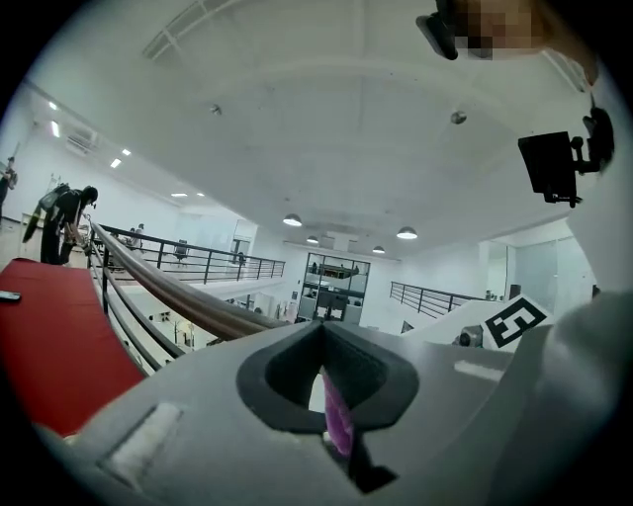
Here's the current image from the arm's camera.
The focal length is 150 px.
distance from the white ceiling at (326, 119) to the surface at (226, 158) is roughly 226 cm
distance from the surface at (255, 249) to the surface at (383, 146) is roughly 536 cm
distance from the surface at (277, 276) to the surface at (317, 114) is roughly 679 cm
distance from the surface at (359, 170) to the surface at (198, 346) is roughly 595 cm
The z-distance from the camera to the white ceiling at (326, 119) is 220 cm.
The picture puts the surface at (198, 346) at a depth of 275 cm.
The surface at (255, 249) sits 569 cm from the camera.
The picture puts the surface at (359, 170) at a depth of 332 cm.
